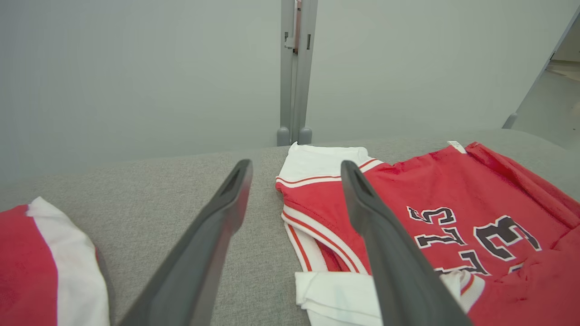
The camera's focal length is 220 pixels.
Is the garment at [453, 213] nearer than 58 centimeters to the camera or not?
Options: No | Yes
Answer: Yes
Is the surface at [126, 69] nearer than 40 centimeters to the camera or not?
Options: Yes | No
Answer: No
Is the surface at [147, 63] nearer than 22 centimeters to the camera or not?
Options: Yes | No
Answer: No
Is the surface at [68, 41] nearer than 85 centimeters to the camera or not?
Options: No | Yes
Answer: Yes
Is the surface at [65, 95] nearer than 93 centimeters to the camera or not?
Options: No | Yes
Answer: Yes
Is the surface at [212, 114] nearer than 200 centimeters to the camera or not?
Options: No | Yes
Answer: Yes
